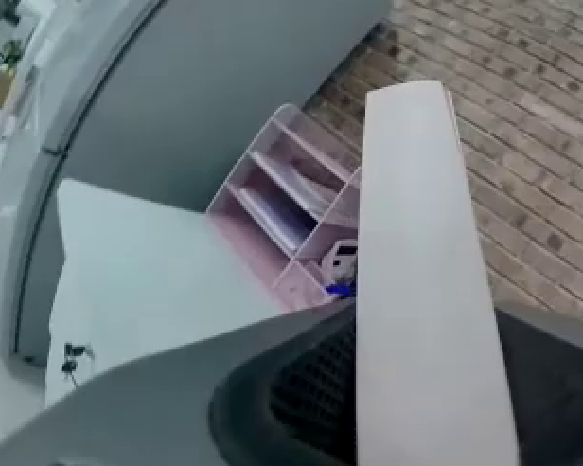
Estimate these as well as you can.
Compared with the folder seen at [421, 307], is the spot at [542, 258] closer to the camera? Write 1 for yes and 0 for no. 0
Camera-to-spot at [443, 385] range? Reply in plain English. Looking through the camera, the spot at [443, 385] is about 67 mm away.
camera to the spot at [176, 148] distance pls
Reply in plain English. The spot at [176, 148] has a depth from the camera of 688 mm.
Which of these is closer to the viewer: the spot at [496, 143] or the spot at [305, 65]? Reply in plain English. Checking the spot at [496, 143] against the spot at [305, 65], the one with less depth is the spot at [496, 143].
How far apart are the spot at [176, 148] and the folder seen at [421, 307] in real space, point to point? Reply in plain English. The vector from the spot at [176, 148] to the folder seen at [421, 307] has a length of 716 mm.
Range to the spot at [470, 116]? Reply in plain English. From the viewpoint of this photo, the spot at [470, 116] is 605 mm away.
